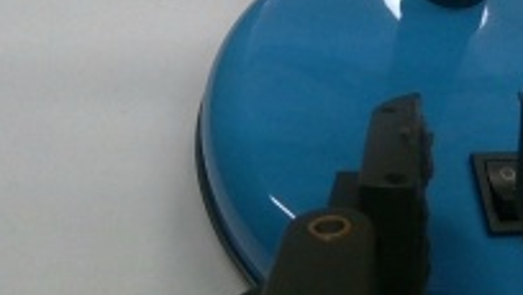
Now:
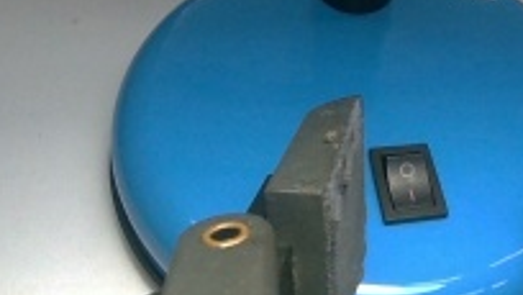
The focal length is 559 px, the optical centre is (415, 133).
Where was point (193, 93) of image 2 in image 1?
[287, 80]
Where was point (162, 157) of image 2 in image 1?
[257, 145]
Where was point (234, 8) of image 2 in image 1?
out of view
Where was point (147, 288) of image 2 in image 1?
[231, 278]
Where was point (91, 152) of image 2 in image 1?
[174, 132]
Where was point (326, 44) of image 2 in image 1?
[421, 38]
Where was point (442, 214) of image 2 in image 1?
out of view
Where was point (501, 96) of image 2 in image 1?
out of view
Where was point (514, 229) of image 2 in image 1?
out of view
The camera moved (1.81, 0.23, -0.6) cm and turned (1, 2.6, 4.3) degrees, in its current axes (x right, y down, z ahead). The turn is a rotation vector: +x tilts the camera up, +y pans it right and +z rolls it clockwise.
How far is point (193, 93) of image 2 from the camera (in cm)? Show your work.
In image 1: (287, 80)
Lens distortion: small
Without the rotation = (287, 80) rotated by (-1, -2.6, -4.3) degrees = (257, 100)
Shift in x = 257 − 193 = 64 px
Pixels from centre = 257 − 415 = -158 px
Depth = (focal length × move right − pixels from centre × move ahead) ÷ shift = (559 × 1.81 − (-158) × (-0.6)) ÷ 64 = (1011.79 − 94.8) ÷ 64 = 916.99 ÷ 64 = 14.3 cm
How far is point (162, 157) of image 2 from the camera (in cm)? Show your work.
In image 1: (257, 145)
Lens distortion: small
Without the rotation = (257, 145) rotated by (-1, -2.6, -4.3) degrees = (231, 168)
Shift in x = 231 − 162 = 69 px
Pixels from centre = 231 − 415 = -184 px
Depth = (focal length × move right − pixels from centre × move ahead) ÷ shift = (559 × 1.81 − (-184) × (-0.6)) ÷ 69 = (1011.79 − 110.4) ÷ 69 = 901.39 ÷ 69 = 13.1 cm
